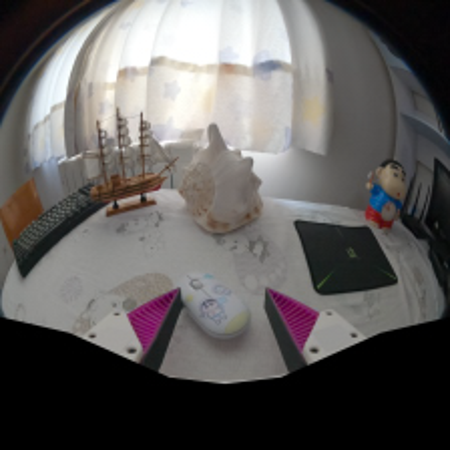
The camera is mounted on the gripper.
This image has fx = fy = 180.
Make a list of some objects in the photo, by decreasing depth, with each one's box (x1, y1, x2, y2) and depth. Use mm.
1. wooden model ship: [82, 108, 177, 215], 344 mm
2. large white seashell: [179, 125, 263, 233], 309 mm
3. black mouse pad: [293, 221, 398, 295], 279 mm
4. white computer mouse: [179, 273, 249, 340], 185 mm

